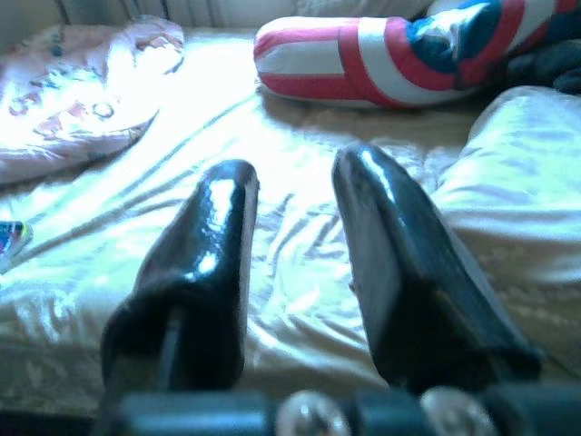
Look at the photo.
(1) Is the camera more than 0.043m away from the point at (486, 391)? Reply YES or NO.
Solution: YES
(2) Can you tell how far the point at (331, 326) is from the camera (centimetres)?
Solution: 47.5cm
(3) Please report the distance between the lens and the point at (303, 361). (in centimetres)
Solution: 45.6cm
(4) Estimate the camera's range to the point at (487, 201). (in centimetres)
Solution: 49.4cm
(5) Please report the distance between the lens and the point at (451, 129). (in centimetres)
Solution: 85.8cm
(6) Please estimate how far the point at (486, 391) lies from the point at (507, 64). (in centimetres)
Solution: 96.8cm
